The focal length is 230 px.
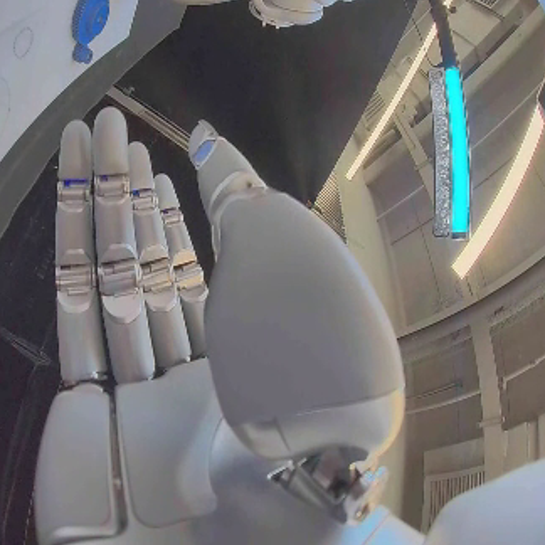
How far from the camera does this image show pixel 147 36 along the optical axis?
1.103 ft

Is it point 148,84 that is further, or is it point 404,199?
point 404,199

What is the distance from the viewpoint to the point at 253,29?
80.7 cm

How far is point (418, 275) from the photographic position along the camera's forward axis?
8.417 ft

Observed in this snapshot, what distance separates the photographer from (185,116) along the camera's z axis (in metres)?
0.99

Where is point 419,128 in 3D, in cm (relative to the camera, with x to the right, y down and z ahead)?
(207.9, -143.6, 252.7)

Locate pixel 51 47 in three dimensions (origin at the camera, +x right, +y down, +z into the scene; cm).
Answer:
(-21.5, -17.0, 10.3)

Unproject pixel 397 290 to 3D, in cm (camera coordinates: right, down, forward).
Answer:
(161.1, 22.7, 275.4)

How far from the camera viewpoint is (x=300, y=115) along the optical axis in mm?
1154

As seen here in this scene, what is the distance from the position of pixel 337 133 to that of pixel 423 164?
154.8 cm

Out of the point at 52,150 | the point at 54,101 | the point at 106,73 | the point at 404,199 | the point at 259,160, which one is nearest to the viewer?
the point at 54,101

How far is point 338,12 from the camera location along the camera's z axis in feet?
2.74

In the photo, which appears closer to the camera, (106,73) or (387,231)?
(106,73)

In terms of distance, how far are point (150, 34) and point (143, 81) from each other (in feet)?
2.07

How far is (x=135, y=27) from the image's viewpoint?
0.858 ft

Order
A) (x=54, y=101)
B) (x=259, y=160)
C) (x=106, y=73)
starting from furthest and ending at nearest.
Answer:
(x=259, y=160), (x=106, y=73), (x=54, y=101)

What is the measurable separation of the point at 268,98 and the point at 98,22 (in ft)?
3.50

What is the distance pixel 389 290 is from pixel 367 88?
6.473 ft

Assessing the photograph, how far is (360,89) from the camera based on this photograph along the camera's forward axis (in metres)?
1.15

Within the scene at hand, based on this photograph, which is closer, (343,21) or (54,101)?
(54,101)

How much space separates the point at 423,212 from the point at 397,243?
0.45 m

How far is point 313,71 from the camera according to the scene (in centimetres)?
101.5

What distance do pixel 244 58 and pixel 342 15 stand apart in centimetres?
57.0
